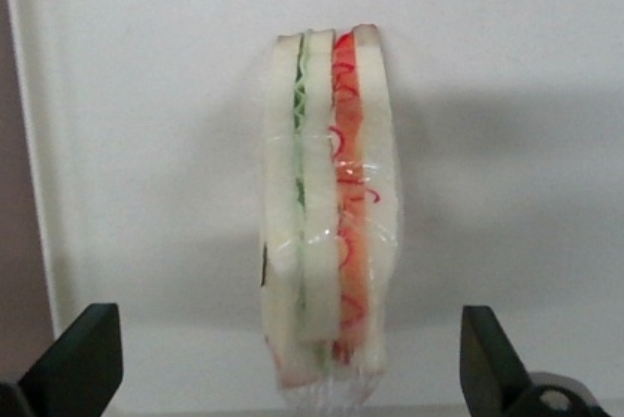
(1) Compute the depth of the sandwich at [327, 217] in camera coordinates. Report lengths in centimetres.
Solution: ~18.9cm
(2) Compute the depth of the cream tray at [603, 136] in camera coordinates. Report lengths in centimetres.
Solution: ~27.4cm
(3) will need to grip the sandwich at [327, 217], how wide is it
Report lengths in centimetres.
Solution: ~4.6cm
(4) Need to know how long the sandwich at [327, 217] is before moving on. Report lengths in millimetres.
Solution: ~143mm
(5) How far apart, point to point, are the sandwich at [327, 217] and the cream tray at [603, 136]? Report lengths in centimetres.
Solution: ~15.7cm
